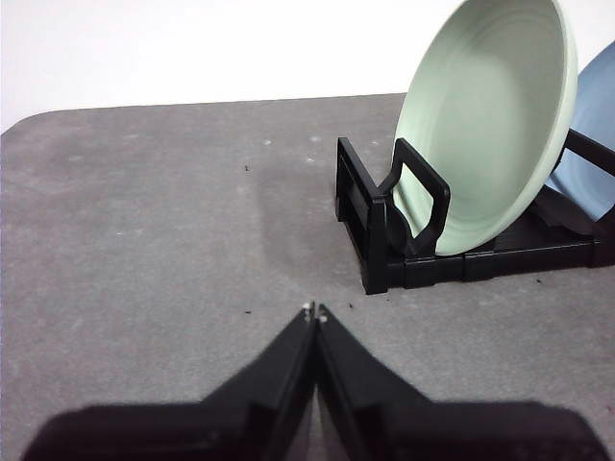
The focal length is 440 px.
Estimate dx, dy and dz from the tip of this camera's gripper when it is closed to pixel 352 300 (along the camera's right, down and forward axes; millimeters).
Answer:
(27, 23, 183)

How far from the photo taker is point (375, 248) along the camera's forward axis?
30.5 centimetres

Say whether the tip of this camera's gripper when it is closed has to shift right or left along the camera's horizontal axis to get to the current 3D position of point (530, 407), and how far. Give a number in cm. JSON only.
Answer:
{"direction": "right", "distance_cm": 2.8}

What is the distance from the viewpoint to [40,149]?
556mm

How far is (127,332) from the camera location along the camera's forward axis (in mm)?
288

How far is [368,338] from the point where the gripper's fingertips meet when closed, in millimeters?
161

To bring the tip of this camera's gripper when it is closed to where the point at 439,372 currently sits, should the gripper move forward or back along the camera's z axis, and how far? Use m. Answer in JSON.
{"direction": "forward", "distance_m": 0.128}

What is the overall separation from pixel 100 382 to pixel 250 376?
210 millimetres

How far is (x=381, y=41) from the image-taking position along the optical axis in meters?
0.721

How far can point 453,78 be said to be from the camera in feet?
1.234

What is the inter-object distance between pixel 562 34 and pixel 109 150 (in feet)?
1.651

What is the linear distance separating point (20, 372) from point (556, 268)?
378mm

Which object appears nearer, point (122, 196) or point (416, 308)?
point (416, 308)

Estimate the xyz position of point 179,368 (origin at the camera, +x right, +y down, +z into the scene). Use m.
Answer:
(-0.082, 0.083, 0.264)

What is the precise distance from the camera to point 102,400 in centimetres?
24.5

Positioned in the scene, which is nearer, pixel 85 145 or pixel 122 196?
pixel 122 196

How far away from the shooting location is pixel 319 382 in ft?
0.368

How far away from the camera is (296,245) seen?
374 mm

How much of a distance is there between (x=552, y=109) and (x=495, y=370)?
0.157 meters

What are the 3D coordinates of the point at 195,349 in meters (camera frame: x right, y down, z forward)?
(-0.075, 0.074, 0.276)

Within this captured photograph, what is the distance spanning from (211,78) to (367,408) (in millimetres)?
724

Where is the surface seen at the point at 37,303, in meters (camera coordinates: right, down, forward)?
(-0.197, 0.052, 0.312)

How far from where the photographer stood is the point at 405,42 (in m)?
0.728

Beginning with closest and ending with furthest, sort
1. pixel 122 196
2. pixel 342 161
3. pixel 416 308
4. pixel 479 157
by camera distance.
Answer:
pixel 416 308 < pixel 479 157 < pixel 342 161 < pixel 122 196

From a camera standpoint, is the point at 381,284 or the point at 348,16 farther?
the point at 348,16

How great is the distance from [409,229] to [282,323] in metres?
0.129

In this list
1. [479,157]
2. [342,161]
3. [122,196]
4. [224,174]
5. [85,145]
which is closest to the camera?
[479,157]
